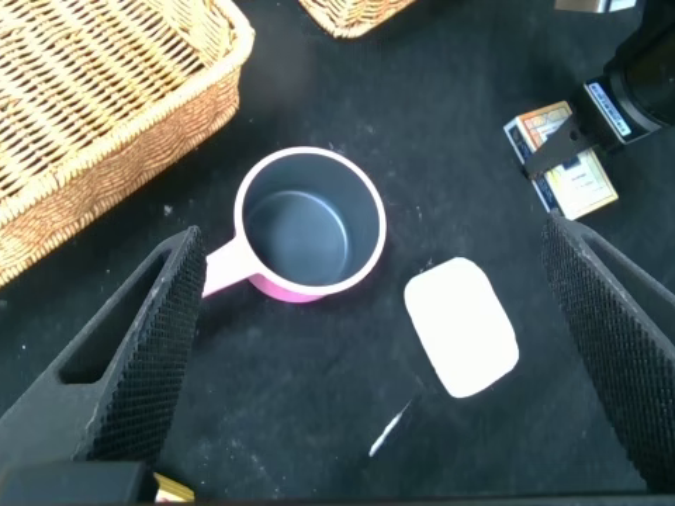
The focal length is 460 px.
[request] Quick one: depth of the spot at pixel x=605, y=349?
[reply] 92mm
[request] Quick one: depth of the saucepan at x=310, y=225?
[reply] 304mm
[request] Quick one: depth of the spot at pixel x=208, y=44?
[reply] 289mm
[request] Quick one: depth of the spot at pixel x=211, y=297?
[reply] 280mm
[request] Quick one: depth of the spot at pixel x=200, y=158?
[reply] 298mm
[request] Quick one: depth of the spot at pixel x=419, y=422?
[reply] 296mm
